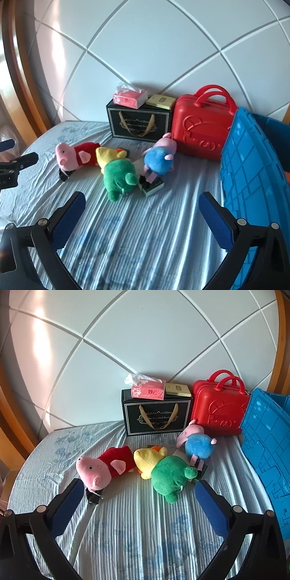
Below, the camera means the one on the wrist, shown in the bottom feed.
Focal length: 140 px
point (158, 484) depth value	38.8 cm
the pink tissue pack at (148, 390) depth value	46.7 cm
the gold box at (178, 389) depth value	53.7 cm
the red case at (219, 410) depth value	49.0 cm
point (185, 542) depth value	30.0 cm
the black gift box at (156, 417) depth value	56.4 cm
